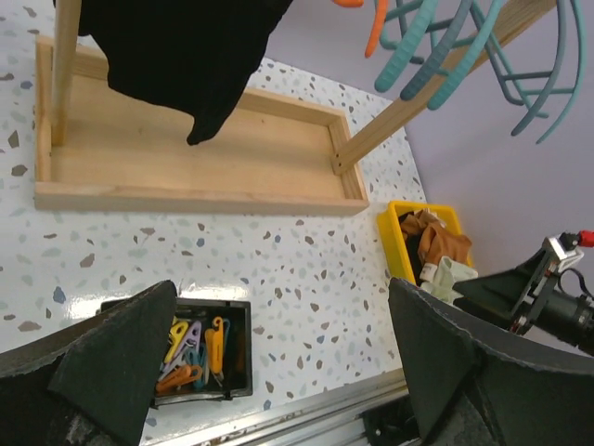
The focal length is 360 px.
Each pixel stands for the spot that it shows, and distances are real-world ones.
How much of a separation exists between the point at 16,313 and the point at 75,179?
0.606 ft

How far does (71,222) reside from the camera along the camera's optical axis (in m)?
0.478

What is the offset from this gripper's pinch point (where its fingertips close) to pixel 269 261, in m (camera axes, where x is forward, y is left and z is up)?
(0.485, 0.050, -0.037)

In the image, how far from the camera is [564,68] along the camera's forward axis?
2.433ft

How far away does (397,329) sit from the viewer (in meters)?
0.138

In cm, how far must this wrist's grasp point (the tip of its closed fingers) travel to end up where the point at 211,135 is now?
28.7

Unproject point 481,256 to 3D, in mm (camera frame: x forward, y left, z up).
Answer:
(876, -434, -75)

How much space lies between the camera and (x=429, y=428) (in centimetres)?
10.6

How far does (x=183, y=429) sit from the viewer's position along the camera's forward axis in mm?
468

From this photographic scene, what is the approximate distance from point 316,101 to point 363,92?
202 millimetres

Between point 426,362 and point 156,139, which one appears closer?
point 426,362

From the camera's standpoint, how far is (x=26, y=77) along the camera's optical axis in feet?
1.672

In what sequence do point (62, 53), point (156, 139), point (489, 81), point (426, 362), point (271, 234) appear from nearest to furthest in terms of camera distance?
1. point (426, 362)
2. point (62, 53)
3. point (156, 139)
4. point (271, 234)
5. point (489, 81)

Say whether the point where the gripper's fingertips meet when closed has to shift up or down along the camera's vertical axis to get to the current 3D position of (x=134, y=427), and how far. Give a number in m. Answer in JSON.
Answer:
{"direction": "down", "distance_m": 0.037}

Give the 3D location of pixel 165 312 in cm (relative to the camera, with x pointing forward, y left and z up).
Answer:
(13.5, 5.1, -3.2)

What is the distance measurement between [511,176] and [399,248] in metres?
0.325

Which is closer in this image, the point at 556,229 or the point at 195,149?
the point at 195,149

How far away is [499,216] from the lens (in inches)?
33.14

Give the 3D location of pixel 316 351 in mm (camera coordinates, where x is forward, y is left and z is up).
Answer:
(624, -24, -217)

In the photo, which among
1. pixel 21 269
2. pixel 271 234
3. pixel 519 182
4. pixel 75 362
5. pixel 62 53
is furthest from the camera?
pixel 519 182

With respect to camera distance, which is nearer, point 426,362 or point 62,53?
point 426,362

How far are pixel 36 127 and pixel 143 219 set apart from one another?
0.172 metres

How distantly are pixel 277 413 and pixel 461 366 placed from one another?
53.2 cm

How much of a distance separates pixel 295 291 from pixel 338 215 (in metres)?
0.205

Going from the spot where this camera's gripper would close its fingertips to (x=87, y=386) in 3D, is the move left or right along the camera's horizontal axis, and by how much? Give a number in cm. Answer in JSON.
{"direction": "left", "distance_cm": 4.3}

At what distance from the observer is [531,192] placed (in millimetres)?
790

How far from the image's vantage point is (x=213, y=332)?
1.614ft
